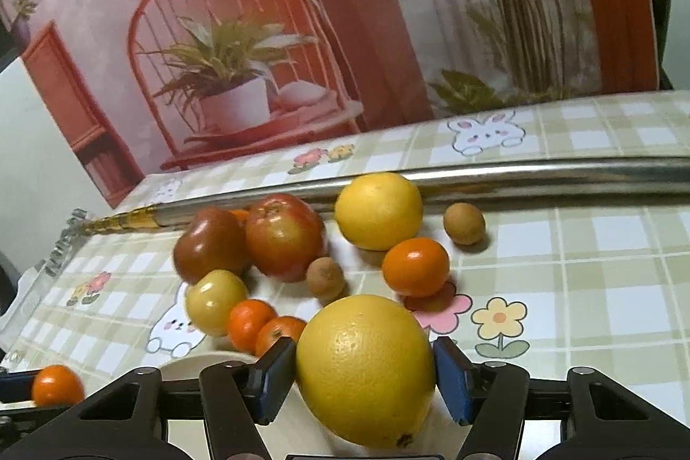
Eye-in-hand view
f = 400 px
A scanner reads this picture one horizontal line at a time, beginning with the bottom line. Which of the yellow fruit at pixel x=363, y=354 or the dark red apple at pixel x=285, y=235 does it reach first? the yellow fruit
After mirroring the image top-to-bottom, which would appear higher, the dark red apple or the yellow fruit at pixel x=363, y=354? the yellow fruit
Does the yellow fruit at pixel x=363, y=354 miss out on being the less distant of it and the dark red apple from the lens? no
